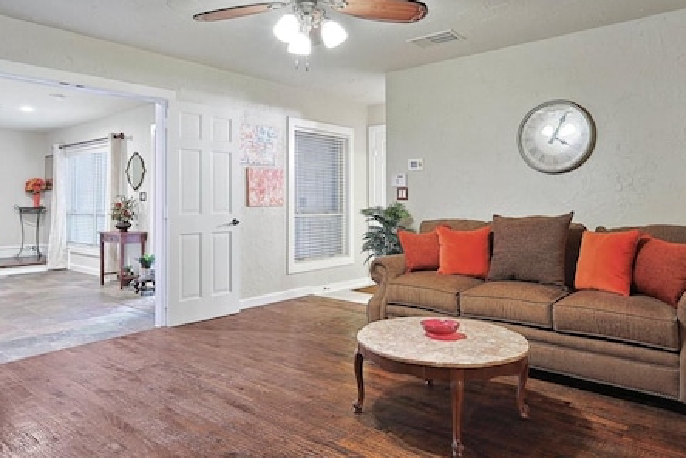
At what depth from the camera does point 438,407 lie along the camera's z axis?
8.86 feet

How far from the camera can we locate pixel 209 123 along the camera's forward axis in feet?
15.2

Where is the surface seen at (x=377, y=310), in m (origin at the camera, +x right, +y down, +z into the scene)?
(0.28, 0.66, 3.85)

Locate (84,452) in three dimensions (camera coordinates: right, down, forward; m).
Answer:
(-1.21, 1.04, 2.20)

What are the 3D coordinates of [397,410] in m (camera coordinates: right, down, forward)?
(0.30, 1.01, 2.66)

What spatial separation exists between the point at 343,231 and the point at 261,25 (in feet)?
11.6

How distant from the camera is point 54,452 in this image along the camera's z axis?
7.21 feet

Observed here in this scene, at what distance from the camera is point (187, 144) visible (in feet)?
14.6

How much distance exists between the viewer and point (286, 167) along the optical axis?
220 inches

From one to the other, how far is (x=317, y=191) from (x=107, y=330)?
10.0 feet

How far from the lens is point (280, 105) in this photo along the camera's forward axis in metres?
5.47

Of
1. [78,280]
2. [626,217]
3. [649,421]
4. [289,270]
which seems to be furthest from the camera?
[78,280]

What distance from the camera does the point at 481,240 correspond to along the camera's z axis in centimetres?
382

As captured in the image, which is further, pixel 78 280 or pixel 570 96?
pixel 78 280

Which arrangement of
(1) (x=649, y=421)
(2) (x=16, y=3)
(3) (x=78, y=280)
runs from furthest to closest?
(3) (x=78, y=280), (2) (x=16, y=3), (1) (x=649, y=421)

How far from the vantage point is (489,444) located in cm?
228

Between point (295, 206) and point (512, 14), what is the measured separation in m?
3.38

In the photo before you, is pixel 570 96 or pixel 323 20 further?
pixel 570 96

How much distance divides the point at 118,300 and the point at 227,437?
3.90 m

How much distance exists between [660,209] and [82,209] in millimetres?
8127

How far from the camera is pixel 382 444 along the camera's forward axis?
7.48 ft

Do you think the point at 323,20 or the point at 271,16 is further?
the point at 271,16

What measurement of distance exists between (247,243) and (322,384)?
250 centimetres
